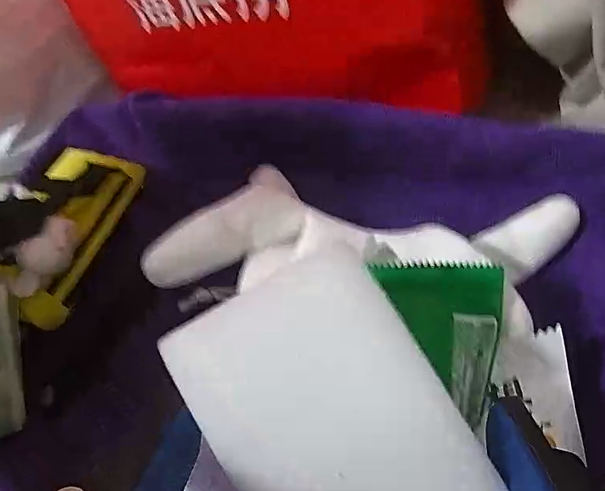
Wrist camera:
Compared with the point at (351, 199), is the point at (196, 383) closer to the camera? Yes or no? Yes.
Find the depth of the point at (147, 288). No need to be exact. The distance between the lens and the point at (147, 288) is 21 centimetres.
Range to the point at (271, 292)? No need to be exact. From the viewpoint of this photo, the point at (271, 292) is 11 centimetres away.
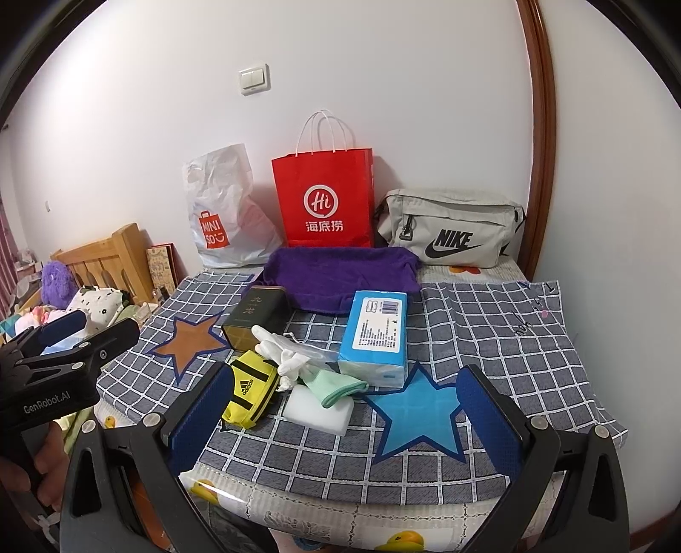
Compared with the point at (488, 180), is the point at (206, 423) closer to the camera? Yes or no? Yes.
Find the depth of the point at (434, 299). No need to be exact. The distance between the lens and the point at (434, 299) is 50 centimetres.
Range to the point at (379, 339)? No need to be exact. From the viewpoint of this photo, the point at (379, 339) is 36 centimetres away.
